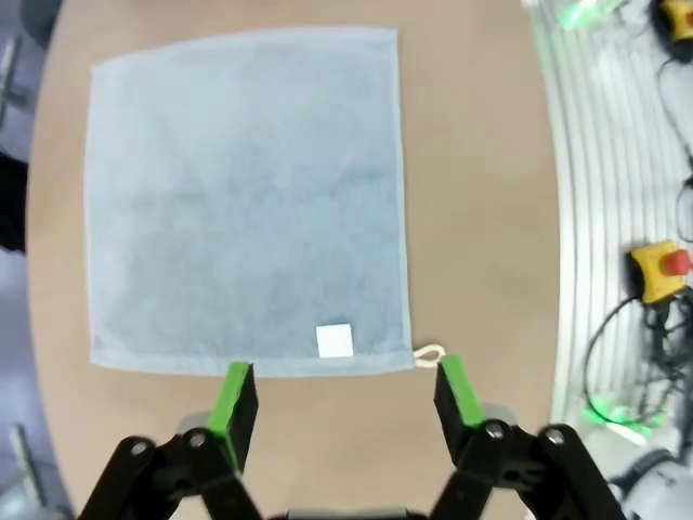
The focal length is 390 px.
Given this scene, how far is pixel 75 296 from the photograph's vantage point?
1.195ft

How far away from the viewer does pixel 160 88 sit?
354 mm

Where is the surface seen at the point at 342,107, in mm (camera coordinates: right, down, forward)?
(-2, -152, 355)

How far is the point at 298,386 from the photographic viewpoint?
36.6cm

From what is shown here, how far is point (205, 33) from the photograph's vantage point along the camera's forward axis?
0.353 metres

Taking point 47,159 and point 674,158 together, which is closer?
point 47,159

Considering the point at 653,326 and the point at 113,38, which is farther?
the point at 653,326

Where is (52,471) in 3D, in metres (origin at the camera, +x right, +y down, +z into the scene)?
(-1.410, 0.986, 1.323)

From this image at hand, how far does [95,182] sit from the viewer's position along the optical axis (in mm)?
359

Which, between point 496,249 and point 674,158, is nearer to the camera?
point 496,249

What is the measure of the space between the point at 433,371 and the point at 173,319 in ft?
0.852

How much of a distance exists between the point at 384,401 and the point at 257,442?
138 mm

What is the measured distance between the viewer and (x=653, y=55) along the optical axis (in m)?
0.482

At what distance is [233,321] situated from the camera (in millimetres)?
363

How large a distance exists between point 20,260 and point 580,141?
6.244ft

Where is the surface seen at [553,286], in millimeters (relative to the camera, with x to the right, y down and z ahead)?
(211, 20, 359)

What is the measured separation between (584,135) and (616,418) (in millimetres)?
438

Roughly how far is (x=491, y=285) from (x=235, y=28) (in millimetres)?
372

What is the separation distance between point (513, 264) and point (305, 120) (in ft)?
0.798

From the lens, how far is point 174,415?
1.209 feet

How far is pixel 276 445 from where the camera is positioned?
0.369 metres
